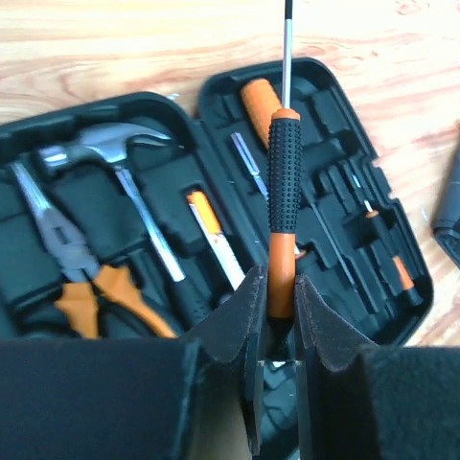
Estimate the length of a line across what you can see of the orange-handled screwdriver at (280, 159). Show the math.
Physical span ~ 1.2 cm
Edge pixels: (268, 159), (300, 159)
Apparent span = 300 - 268 = 32 px
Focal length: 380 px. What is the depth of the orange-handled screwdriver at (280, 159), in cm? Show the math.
Distance = focal length * physical span / apparent span = 380 * 1.2 / 32 = 14.2 cm
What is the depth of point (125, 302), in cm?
20.8
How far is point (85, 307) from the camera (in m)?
0.197
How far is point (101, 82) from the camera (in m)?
0.252
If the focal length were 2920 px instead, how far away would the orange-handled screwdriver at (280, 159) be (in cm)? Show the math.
Distance = focal length * physical span / apparent span = 2920 * 1.2 / 32 = 109.5 cm
